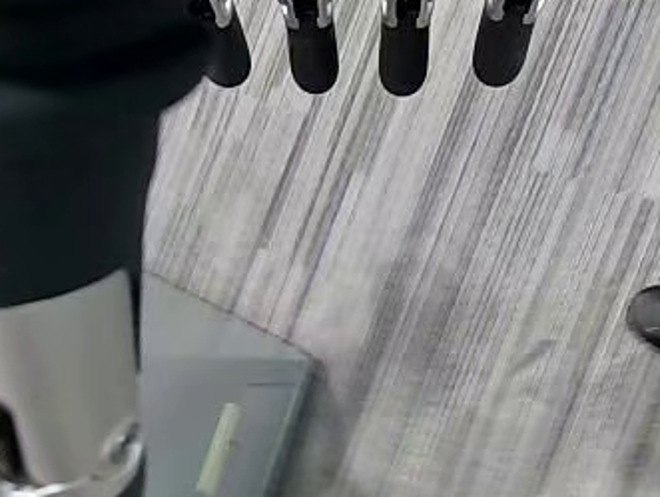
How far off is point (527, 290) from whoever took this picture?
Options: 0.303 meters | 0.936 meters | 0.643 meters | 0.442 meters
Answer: 0.643 meters
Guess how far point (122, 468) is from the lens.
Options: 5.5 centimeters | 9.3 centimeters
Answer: 9.3 centimeters
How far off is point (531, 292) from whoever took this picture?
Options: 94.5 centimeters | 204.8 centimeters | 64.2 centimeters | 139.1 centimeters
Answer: 64.2 centimeters
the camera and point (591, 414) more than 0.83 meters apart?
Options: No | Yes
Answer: No
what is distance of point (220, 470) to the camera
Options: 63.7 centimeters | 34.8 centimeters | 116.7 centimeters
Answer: 63.7 centimeters
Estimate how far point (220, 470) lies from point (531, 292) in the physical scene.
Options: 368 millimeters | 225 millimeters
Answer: 368 millimeters
